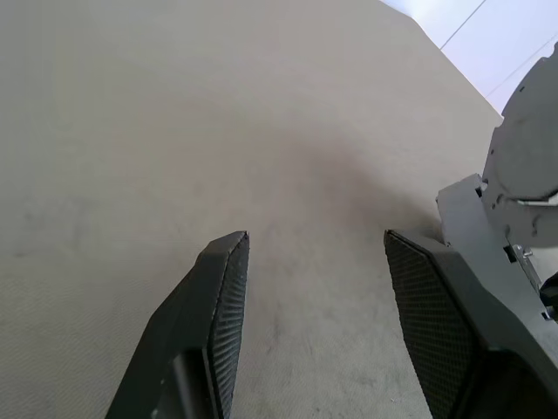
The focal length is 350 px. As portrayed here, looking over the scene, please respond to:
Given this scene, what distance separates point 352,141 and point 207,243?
0.127 m

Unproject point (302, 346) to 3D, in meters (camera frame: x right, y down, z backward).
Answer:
(0.008, 0.043, -0.109)

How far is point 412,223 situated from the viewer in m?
0.184

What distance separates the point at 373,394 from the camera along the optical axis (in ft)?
0.360

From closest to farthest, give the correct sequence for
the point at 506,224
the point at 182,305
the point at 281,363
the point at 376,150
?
the point at 182,305 < the point at 281,363 < the point at 506,224 < the point at 376,150

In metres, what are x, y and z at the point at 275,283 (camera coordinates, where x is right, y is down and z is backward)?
(-0.001, 0.025, -0.122)

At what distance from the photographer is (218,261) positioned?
0.271 ft

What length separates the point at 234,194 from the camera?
0.141 m

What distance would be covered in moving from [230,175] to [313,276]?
0.054 m

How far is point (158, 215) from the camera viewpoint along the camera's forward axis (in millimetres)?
118

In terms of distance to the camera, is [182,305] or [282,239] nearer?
[182,305]

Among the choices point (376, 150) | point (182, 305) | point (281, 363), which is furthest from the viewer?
point (376, 150)

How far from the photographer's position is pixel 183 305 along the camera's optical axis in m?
0.068

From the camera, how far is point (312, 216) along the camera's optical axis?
15.3 centimetres

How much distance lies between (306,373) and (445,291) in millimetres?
56

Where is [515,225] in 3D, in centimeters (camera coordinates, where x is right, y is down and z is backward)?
(9.5, 0.6, -13.6)

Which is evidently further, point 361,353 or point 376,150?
point 376,150

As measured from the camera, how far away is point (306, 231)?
146 millimetres

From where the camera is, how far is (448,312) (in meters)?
0.064

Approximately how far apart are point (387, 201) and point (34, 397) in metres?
0.167
